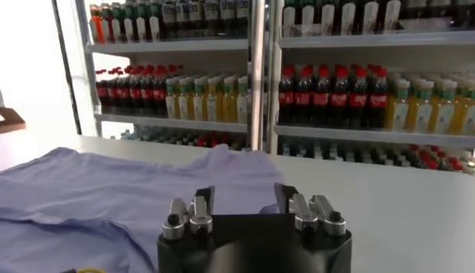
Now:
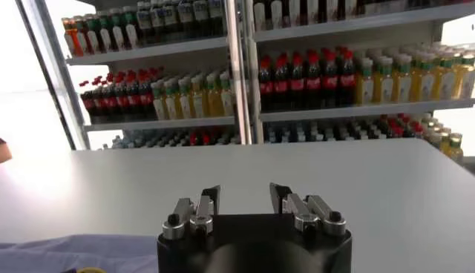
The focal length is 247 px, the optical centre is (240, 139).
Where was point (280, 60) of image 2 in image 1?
[306, 71]
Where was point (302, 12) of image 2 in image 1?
[335, 22]
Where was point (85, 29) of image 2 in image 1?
[110, 17]
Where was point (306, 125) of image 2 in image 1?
[325, 144]
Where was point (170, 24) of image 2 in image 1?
[194, 20]
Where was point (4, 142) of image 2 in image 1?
[23, 122]
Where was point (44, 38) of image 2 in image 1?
[76, 26]
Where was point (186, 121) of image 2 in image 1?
[197, 123]
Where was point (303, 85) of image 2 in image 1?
[328, 100]
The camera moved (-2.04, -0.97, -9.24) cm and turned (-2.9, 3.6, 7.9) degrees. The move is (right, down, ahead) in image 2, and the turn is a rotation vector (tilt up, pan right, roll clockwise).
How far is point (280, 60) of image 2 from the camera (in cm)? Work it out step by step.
Same point in image 1: (306, 71)
Lens distortion: small
With the camera's turn undone = (306, 71) rotated by (2.9, -3.6, -7.9) degrees = (280, 51)
Parallax in y = 51 - 60 = -9 px, too small to triangulate
Depth by eye: about 109.6 cm
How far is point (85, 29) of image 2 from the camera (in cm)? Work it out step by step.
Same point in image 1: (110, 17)
Lens distortion: small
With the camera's turn undone = (110, 17) rotated by (2.9, -3.6, -7.9) degrees = (68, 18)
Parallax in x = 68 - 85 = -17 px
Pixels from centre = 68 - 240 = -172 px
Depth = (focal length * move right - pixels from centre * move ahead) / parallax = (247 * (-2.04) - (-172) * (-9.24)) / (-17) = (-503.88 - 1589.28) / (-17) = -2093.16 / (-17) = 123.1 cm
